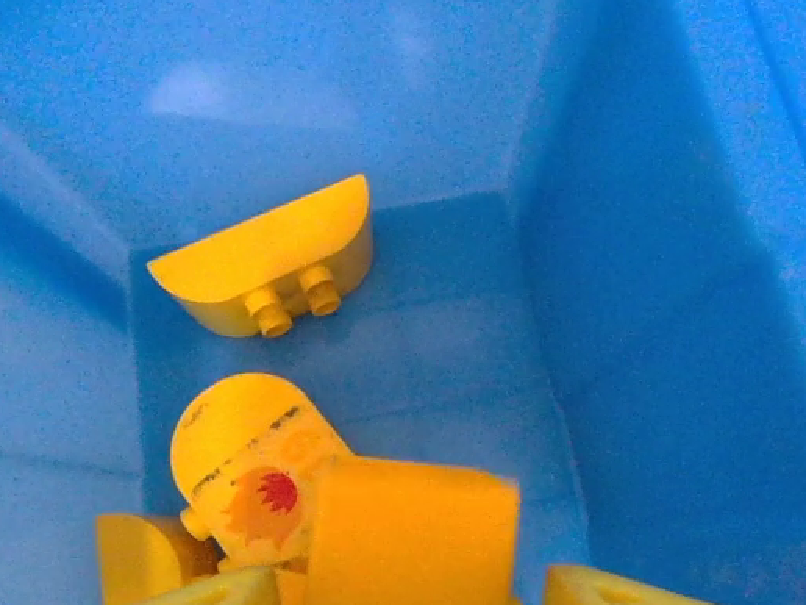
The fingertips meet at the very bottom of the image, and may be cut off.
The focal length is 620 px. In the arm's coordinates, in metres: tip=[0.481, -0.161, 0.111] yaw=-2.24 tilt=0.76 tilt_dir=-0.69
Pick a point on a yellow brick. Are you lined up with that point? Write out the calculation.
Yellow brick: at (414, 530)
Spot straight below the gripper: (410, 600)
Error right in the picture ≈ 0.001 m
Error up in the picture ≈ 0.011 m
Picture right, in the arm's axes = (cos(yaw), sin(yaw)) = (cos(-2.24), sin(-2.24)) = (-0.620, -0.784)
Picture up, in the arm's axes = (-sin(yaw), cos(yaw)) = (0.784, -0.620)
Move = error right × picture right + error up × picture up = 0.001 × (-0.620, -0.784) + 0.011 × (0.784, -0.620) = (0.008, -0.008) m
New position = tip + move = (0.481, -0.161) + (0.008, -0.008) = (0.489, -0.169) m
Distance to move = √(0.008² + (-0.008)²) = 0.011 m
Lined up (within 0.02 m)? 0.011 < 0.02, so yes
